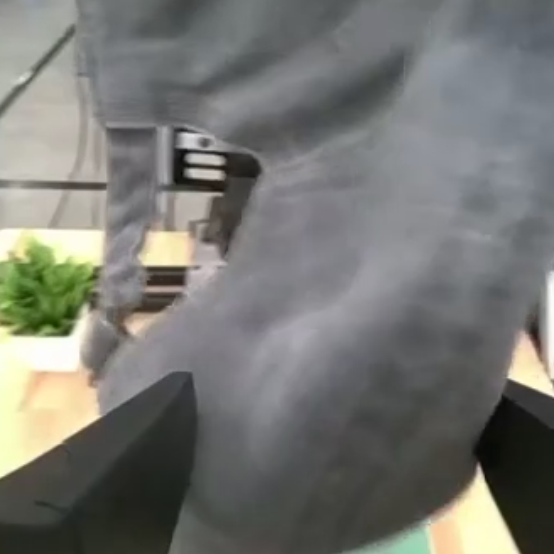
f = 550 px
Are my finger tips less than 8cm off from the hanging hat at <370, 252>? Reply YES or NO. YES
